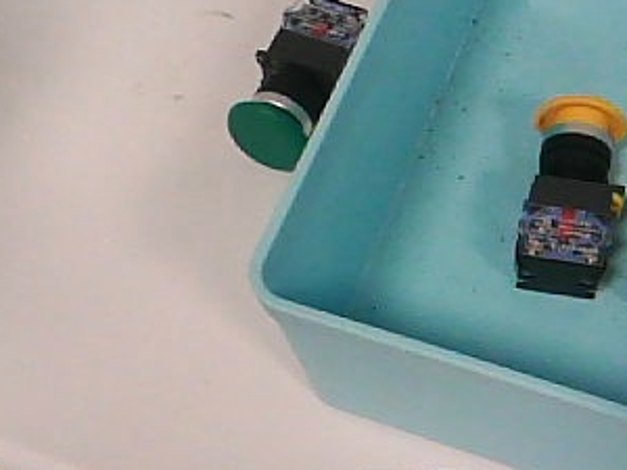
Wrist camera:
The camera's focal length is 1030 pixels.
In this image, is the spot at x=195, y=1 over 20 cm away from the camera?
Yes

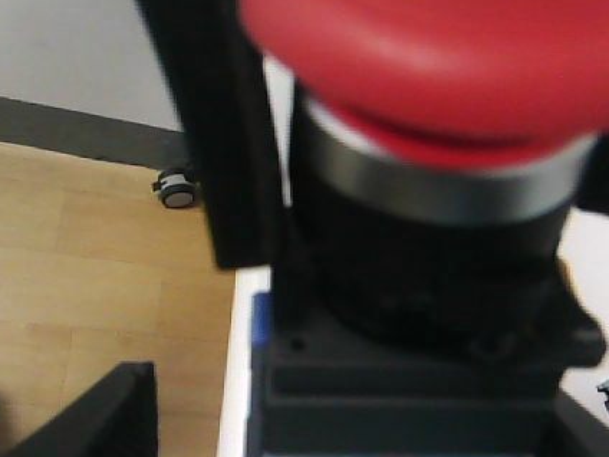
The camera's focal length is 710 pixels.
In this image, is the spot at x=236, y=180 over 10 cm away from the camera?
No

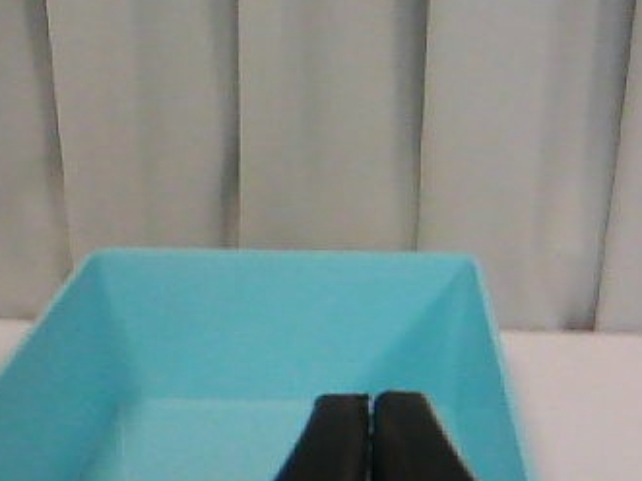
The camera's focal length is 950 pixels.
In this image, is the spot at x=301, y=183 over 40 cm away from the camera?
Yes

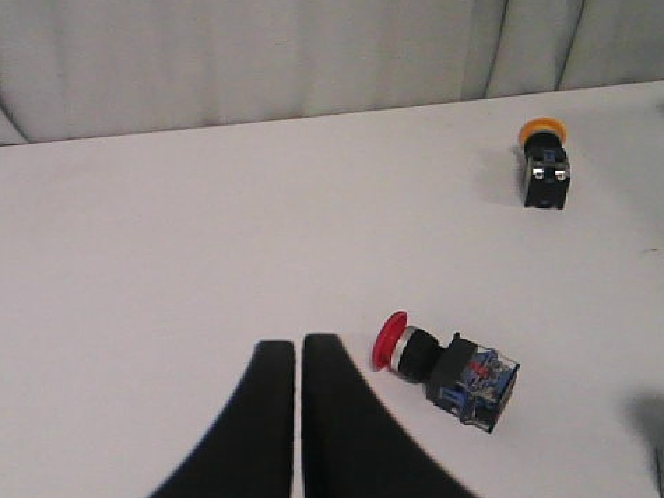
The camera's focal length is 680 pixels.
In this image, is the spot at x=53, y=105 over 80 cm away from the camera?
No

